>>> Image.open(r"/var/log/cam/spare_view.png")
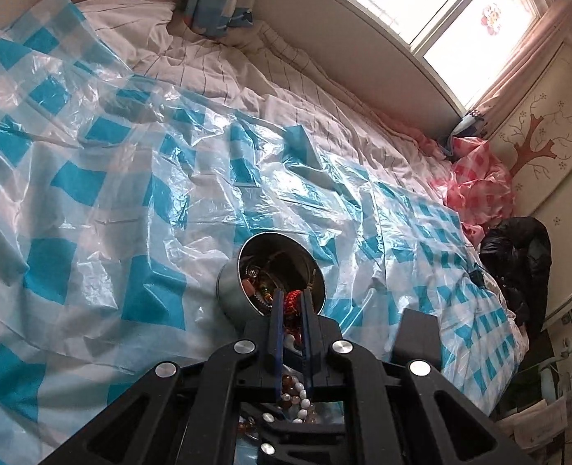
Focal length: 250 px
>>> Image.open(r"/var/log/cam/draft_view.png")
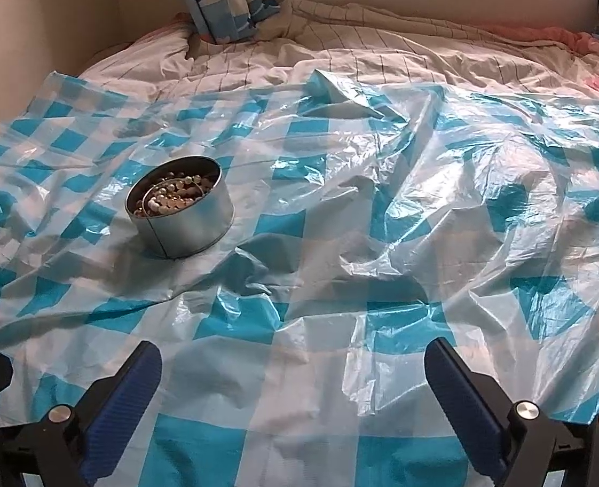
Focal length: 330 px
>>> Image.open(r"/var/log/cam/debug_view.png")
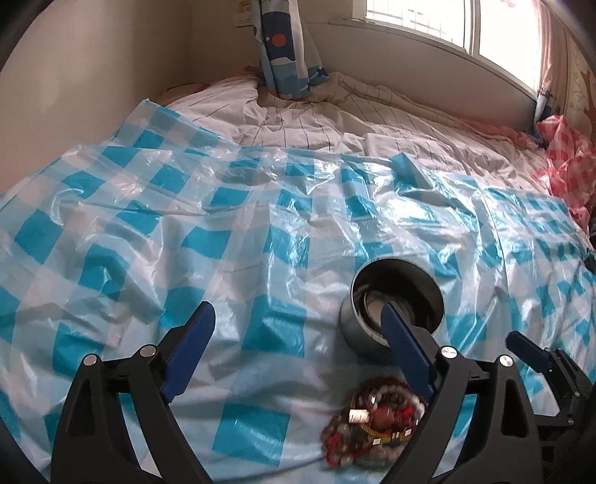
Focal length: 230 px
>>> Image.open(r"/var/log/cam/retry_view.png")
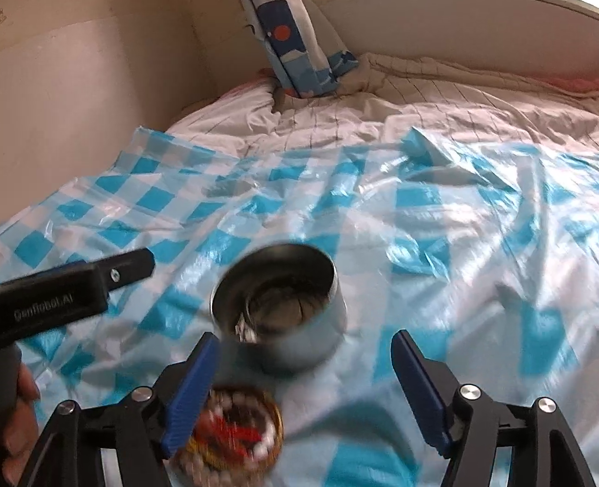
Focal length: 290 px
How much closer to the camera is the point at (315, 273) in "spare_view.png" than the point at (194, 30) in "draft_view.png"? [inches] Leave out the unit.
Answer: 22.3
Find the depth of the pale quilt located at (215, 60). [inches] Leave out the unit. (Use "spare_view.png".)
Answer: 22.1
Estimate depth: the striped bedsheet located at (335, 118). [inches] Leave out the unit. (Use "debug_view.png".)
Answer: 26.7
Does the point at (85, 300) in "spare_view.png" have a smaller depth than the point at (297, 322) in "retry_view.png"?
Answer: yes
